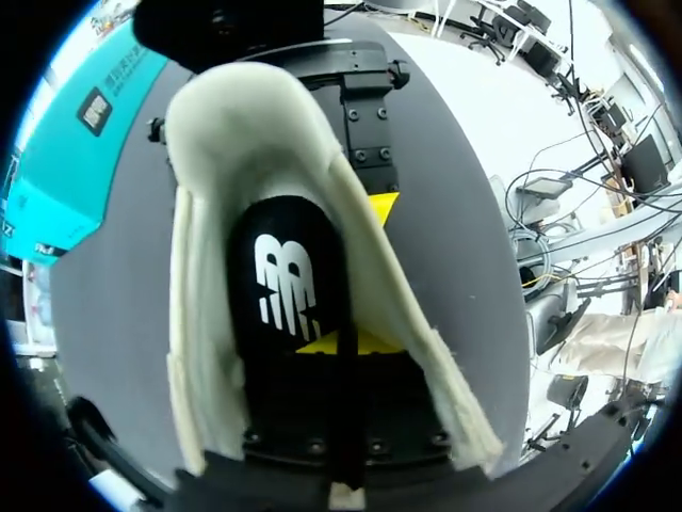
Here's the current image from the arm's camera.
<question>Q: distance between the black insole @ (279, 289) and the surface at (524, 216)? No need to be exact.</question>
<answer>That's roughly 0.92 m.</answer>
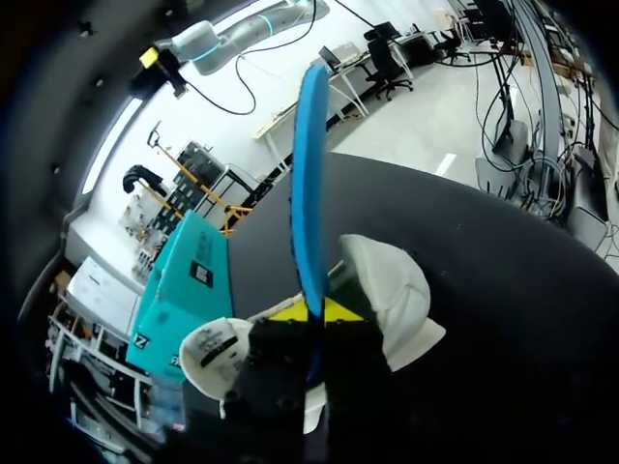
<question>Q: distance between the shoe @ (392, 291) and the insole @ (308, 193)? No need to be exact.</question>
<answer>That's roughly 0.07 m.</answer>
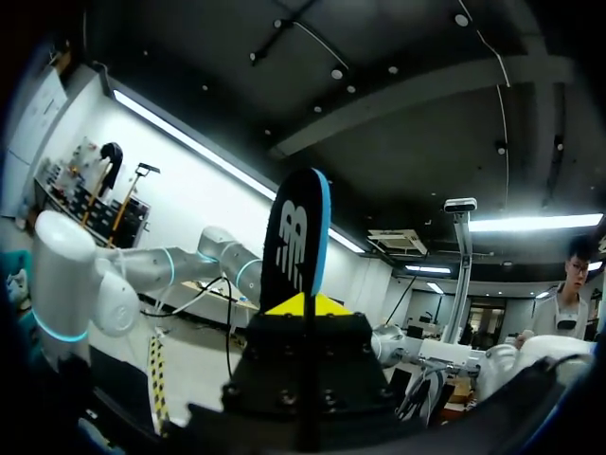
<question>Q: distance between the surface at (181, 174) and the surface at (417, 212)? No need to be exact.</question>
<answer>That's roughly 4.43 m.</answer>
